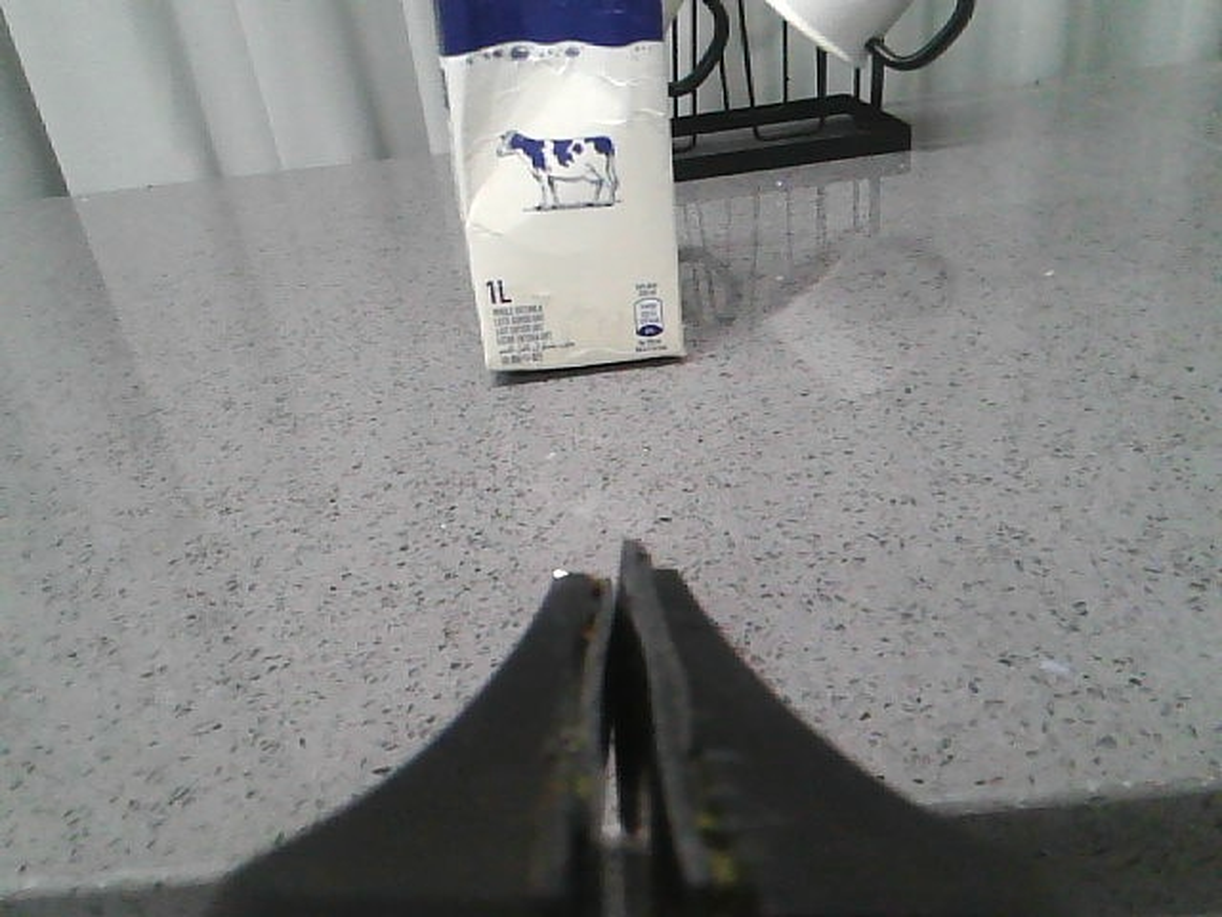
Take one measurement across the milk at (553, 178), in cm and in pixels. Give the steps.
Physical size: about 7.0 cm
Edges: (459, 187), (670, 168)
Apparent size = sqrt((670 - 459)^2 + (187 - 168)^2) = 212 px
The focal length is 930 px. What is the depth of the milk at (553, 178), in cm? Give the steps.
Depth = focal length * physical size / apparent size = 930 * 7.0 / 212 = 30.7 cm
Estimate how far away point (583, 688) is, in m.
0.086
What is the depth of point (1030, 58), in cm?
73.7
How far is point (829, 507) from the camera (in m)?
0.253
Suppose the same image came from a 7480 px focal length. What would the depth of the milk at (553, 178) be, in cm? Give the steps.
Depth = focal length * physical size / apparent size = 7480 * 7.0 / 212 = 247.0 cm
